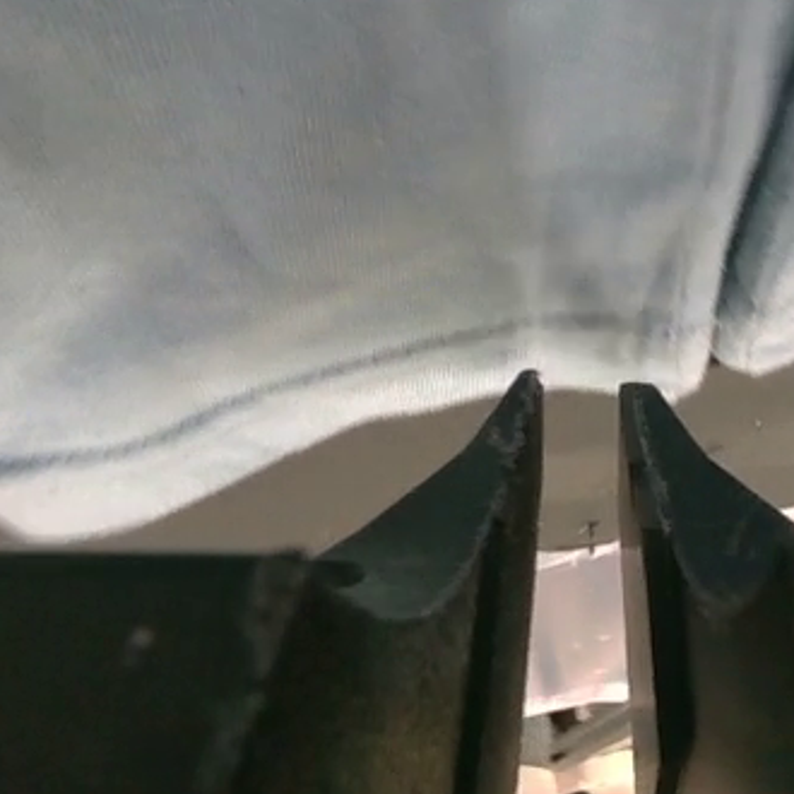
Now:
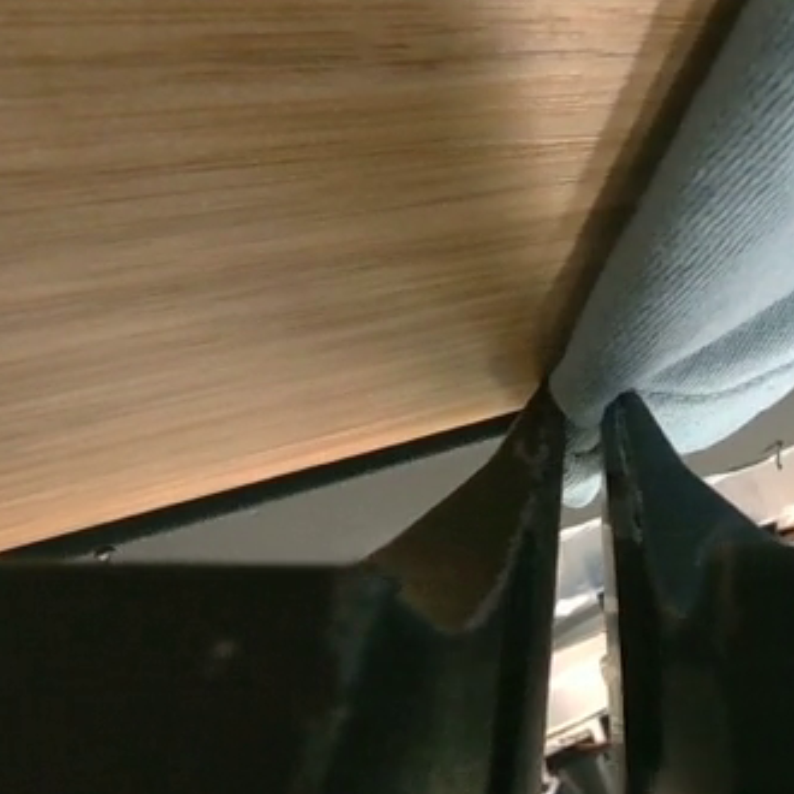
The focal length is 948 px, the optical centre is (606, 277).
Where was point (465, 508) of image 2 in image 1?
on the gripper
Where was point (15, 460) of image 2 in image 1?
out of view
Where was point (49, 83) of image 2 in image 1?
out of view
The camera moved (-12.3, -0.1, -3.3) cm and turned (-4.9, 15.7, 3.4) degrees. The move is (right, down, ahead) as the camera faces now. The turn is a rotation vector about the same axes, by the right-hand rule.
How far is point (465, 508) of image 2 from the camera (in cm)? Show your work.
In image 1: it moves with the camera, so can't triangulate
Estimated depth ≈ 9.1 cm
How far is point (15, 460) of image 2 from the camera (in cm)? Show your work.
In image 1: out of view, so can't triangulate
Estimated depth ≈ 9.1 cm
